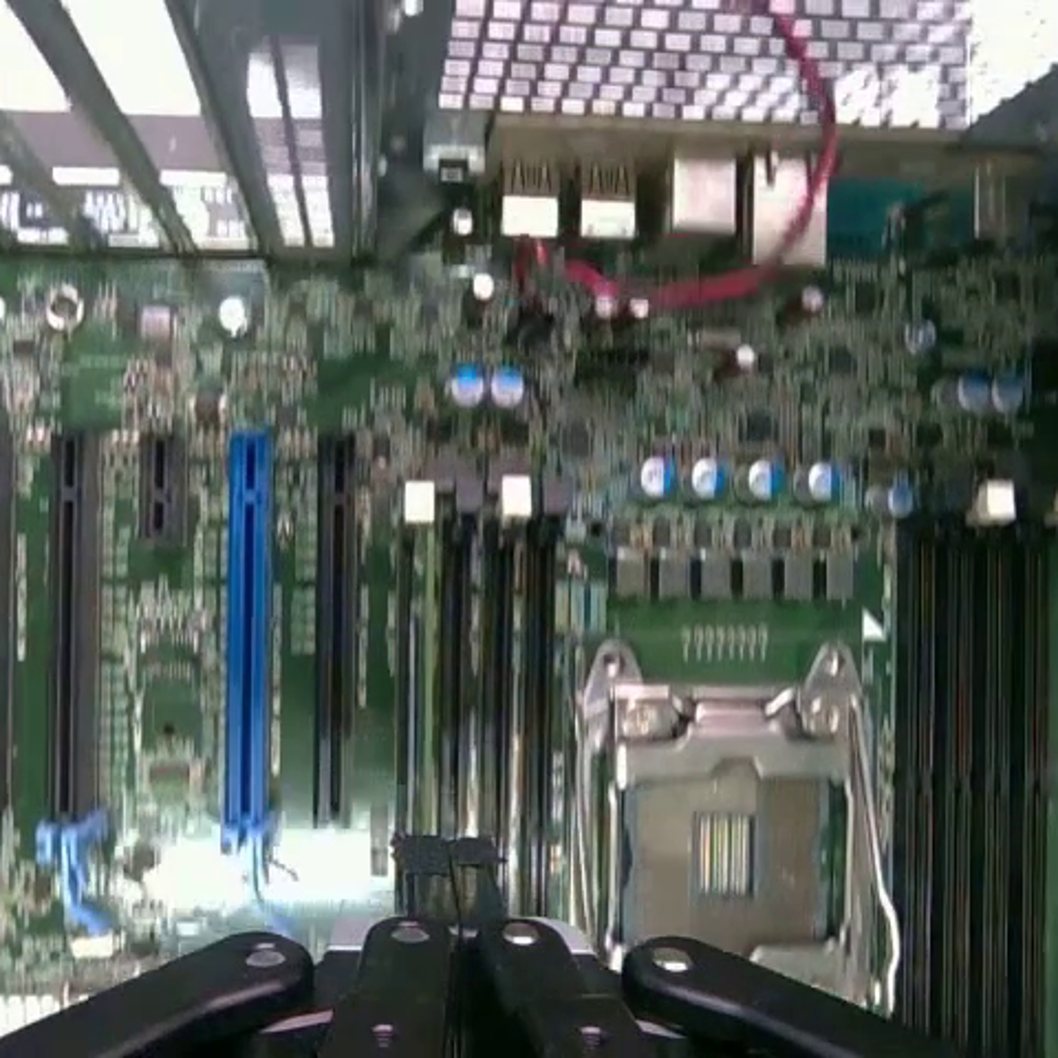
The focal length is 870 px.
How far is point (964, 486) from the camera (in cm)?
20.1
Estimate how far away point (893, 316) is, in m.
0.218
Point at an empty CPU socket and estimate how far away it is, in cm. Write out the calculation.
Position in the image: (726, 829)
Edges: (584, 812), (869, 814)
Size in pixels = √((869 − 584)² + (814 − 812)²) = 285 px
Physical size ≈ 7.2 cm
Distance = focal length × physical size / size in pixels = 870 × 7.2 / 285 = 22.0 cm
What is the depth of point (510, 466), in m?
0.210
